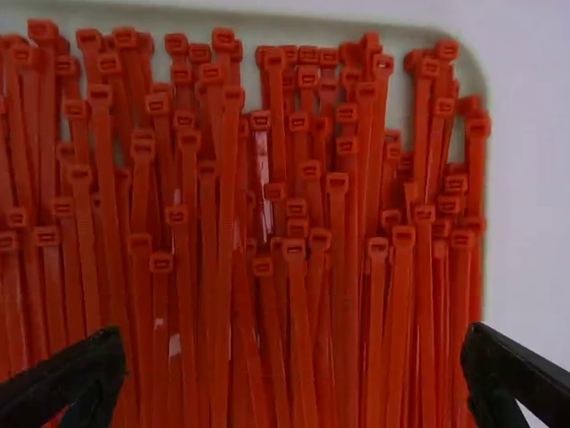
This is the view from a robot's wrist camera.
what's the real distance the point at 481,111 to the point at 516,176
(A) 1.5cm
(B) 0.8cm
(C) 4.4cm
(D) 2.5cm
(C) 4.4cm
how about the point at 240,374, is it farther than 9cm from the camera
(A) No
(B) Yes
(B) Yes
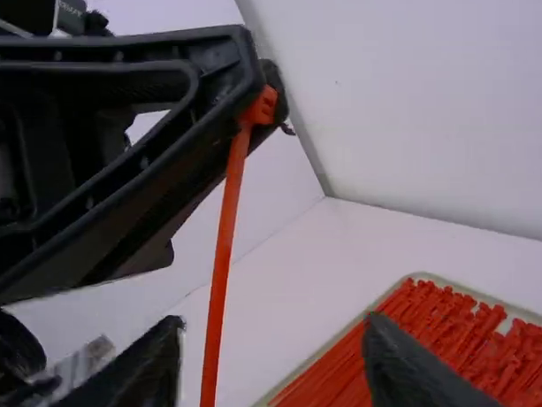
what's the real distance the point at 534,187 to the point at 431,257
(A) 27.7cm
(B) 16.6cm
(B) 16.6cm
how about the point at 160,189, is it farther than 13cm from the camera
(A) No
(B) Yes
(A) No
